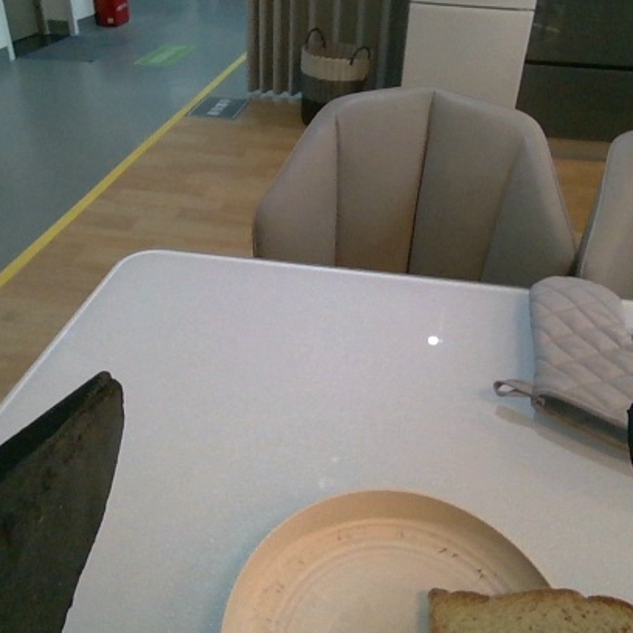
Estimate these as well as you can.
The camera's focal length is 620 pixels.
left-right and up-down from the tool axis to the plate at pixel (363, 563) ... Right 3 centimeters; down 33 centimeters.
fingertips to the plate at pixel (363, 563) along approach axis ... 20 centimeters.
